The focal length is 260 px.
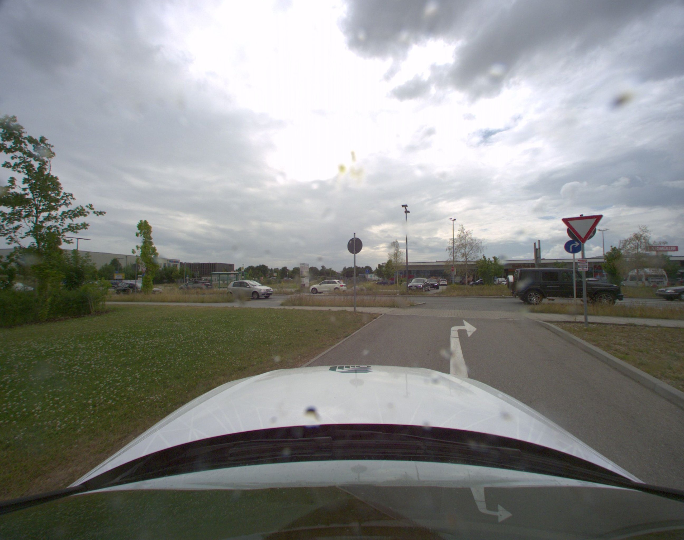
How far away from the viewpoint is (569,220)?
6.99 metres

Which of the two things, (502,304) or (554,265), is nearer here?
(502,304)

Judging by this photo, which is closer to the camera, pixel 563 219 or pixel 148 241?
pixel 563 219

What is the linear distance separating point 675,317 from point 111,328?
17.1 meters

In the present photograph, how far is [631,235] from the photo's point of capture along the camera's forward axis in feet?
86.0

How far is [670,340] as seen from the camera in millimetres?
5508

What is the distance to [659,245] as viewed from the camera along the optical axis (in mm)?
23655

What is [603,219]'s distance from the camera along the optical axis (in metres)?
6.63

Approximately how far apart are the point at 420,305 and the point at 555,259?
6906cm

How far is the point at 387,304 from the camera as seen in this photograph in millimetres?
12552

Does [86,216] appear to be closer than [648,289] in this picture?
Yes

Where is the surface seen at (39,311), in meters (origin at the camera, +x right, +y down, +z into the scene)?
(-9.51, 1.31, 7.93)

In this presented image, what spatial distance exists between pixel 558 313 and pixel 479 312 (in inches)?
116

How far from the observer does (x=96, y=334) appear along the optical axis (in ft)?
19.6

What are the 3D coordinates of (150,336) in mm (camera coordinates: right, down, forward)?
(-4432, 1517, 5769)

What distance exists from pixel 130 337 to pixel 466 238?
1318 inches

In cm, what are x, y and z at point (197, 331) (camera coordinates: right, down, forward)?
(-376, 156, 646)

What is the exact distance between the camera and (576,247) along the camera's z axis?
35.2ft

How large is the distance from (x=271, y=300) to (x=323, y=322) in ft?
35.9

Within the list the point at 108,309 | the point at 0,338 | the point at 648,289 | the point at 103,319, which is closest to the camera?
the point at 0,338

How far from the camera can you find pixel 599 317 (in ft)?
28.6

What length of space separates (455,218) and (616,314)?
31236mm

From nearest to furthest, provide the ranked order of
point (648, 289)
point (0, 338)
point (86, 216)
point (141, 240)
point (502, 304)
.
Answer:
1. point (0, 338)
2. point (86, 216)
3. point (502, 304)
4. point (141, 240)
5. point (648, 289)
